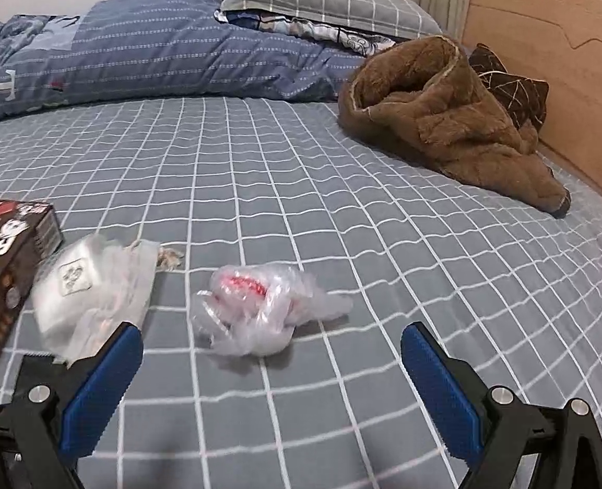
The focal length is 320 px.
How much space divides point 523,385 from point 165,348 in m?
0.275

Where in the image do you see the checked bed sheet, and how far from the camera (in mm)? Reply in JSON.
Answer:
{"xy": [267, 170], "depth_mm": 426}

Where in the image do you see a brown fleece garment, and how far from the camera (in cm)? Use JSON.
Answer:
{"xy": [450, 118], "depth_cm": 46.8}

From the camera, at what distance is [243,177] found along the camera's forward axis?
40.3 cm

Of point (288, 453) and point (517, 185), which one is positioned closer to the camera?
point (288, 453)

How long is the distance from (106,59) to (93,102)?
130 mm

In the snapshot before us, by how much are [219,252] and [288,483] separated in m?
0.198

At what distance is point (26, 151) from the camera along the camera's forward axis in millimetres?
420

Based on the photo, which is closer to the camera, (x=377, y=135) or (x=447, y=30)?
(x=377, y=135)

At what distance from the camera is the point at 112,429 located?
0.144 m

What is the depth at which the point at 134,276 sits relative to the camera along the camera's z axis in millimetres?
203

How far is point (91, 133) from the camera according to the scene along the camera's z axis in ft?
1.619

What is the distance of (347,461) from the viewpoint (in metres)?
0.159

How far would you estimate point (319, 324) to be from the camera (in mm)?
238

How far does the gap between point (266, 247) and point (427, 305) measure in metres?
0.154

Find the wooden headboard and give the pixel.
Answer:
[591, 71]

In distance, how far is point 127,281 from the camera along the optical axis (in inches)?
7.87

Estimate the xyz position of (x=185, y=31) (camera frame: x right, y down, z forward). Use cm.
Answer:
(-26.3, -50.4, 60.2)

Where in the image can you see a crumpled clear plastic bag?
(262, 311)

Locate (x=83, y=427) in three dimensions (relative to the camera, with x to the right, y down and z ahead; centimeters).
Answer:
(-5.4, 4.7, 5.8)

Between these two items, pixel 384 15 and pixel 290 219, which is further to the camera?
pixel 384 15
